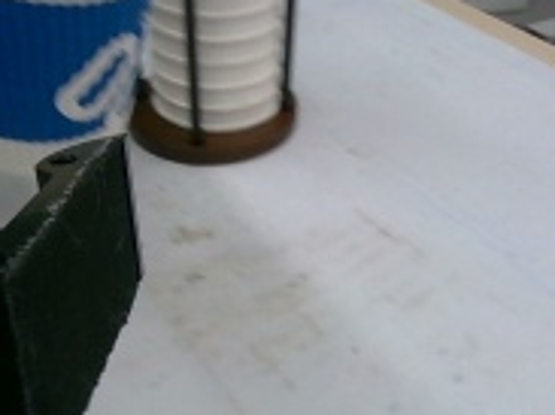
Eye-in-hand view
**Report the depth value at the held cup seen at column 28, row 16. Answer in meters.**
Approx. 0.170 m

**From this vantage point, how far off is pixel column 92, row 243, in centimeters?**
Approx. 9.4 cm

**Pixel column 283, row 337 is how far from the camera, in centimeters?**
Approx. 28.7 cm

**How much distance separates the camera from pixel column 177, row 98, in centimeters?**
Approx. 38.4 cm

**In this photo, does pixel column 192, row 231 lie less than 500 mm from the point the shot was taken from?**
Yes

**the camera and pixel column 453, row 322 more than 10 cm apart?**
Yes

